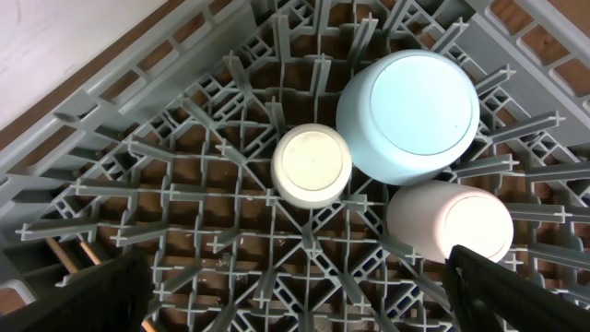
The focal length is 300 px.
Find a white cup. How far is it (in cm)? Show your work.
Position in the image: (445, 215)
Edge pixels: (387, 221), (512, 221)
Size in the image = 512 - 387 = 125 px
True size: about 10.0 cm
Distance from the camera = focal length * true size / size in the image = 300 * 10.0 / 125 = 24.0 cm
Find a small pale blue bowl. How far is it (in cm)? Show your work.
Position in the image: (408, 102)
Edge pixels: (381, 59), (437, 172)
Size in the image = sqrt((437 - 381)^2 + (172 - 59)^2) = 126 px
True size: about 10.0 cm
Distance from the camera = focal length * true size / size in the image = 300 * 10.0 / 126 = 23.8 cm
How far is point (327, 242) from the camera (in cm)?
31.0
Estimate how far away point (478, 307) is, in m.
0.08
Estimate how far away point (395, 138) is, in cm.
23.0
